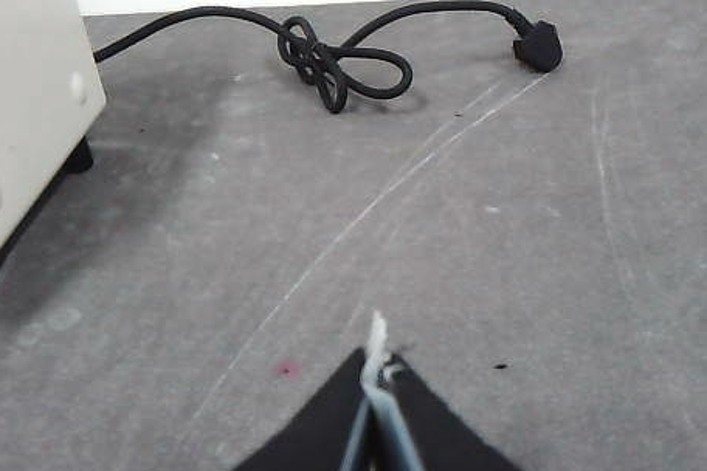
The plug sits 0.44m from the gripper's fingertips.
